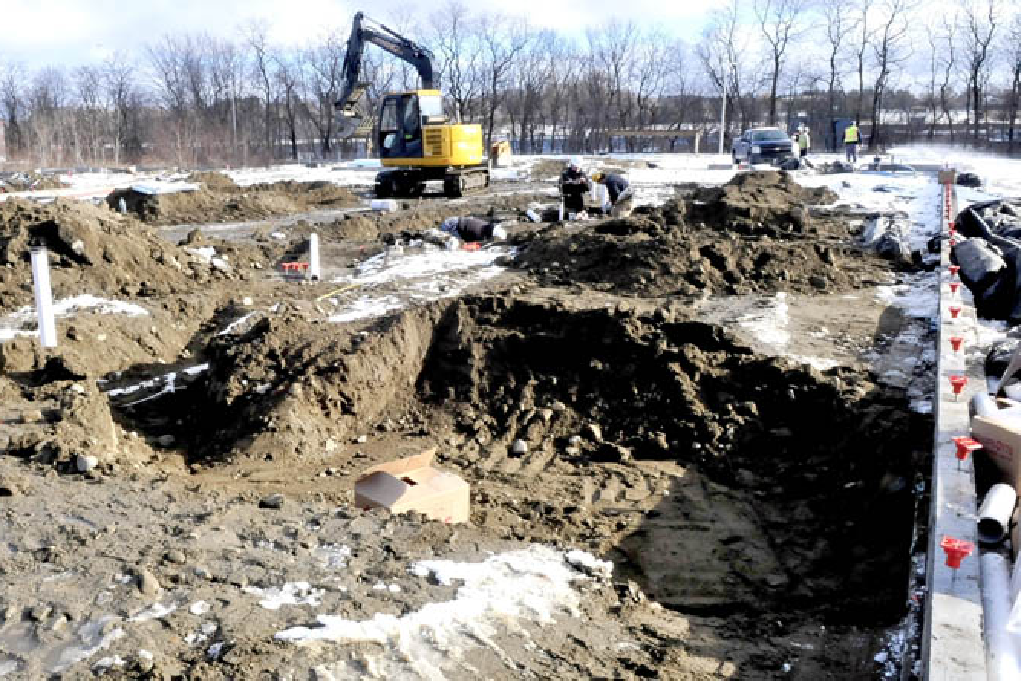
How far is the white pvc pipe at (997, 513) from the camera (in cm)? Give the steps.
Opposite edges: (1003, 483), (988, 545)
Physical size: about 31.8 cm
Apparent size = sqrt((1003 - 988)^2 + (545 - 483)^2) = 64 px
Focal length: about 820 px
Distance from the camera = focal length * physical size / apparent size = 820 * 31.8 / 64 = 407.4 cm
